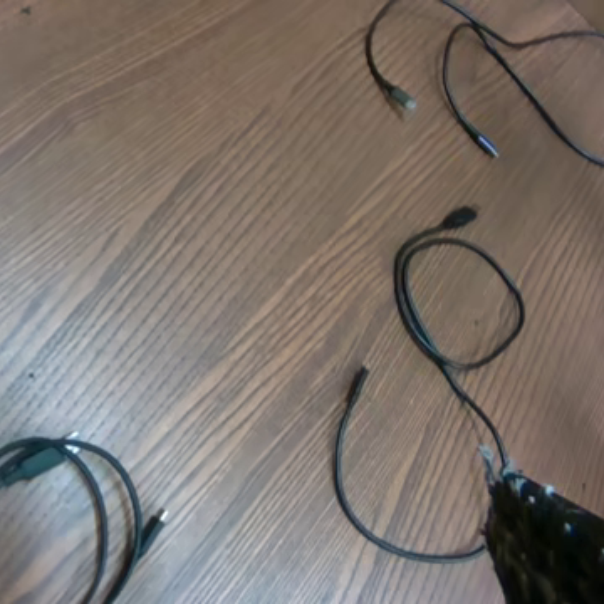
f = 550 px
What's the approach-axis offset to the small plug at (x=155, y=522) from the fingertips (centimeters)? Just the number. 17.7
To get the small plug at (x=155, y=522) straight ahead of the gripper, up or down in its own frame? down
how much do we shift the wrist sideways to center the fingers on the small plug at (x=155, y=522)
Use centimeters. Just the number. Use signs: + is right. -4.7
